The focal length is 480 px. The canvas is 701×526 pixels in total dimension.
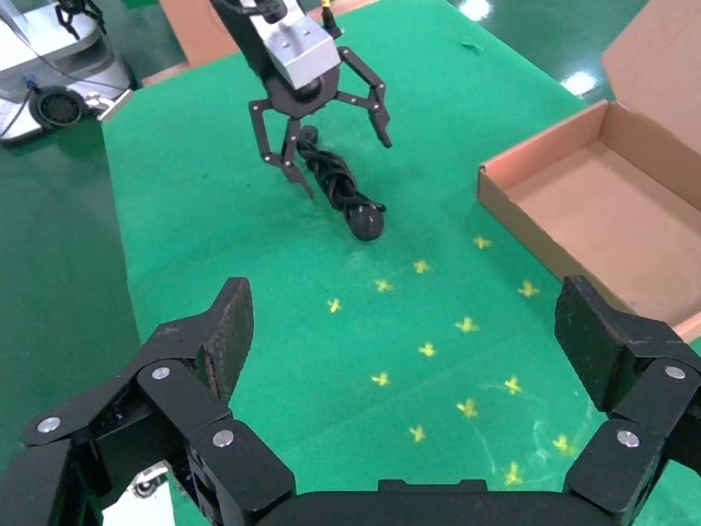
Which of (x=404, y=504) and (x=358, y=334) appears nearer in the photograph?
(x=404, y=504)

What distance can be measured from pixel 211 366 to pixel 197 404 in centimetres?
2.3

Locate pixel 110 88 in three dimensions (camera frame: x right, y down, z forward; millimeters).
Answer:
(-963, -701, 1970)

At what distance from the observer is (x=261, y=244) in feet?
1.684

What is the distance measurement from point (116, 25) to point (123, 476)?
2686 millimetres

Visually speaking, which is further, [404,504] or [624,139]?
[624,139]

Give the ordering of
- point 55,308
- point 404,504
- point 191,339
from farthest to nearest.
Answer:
1. point 55,308
2. point 191,339
3. point 404,504

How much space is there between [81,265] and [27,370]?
357mm

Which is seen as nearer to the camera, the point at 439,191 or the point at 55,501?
the point at 55,501

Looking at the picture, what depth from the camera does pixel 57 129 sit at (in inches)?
80.51

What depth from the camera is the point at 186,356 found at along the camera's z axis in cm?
10.7

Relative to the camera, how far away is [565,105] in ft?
1.909

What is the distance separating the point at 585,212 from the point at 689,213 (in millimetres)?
97

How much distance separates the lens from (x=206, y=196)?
1.868 feet

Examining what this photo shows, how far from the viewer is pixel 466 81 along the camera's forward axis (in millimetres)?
640

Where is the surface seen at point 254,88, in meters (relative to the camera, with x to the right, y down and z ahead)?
(-0.137, -0.252, 0.700)

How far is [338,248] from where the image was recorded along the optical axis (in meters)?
0.497

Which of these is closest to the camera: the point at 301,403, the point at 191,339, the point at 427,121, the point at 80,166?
the point at 191,339

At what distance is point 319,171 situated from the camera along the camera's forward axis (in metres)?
0.542

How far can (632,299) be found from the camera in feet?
1.362

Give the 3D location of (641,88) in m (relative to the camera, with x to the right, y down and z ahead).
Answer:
(0.292, -0.175, 0.462)

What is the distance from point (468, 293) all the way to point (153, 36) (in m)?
2.266

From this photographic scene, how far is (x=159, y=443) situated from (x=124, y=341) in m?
1.413
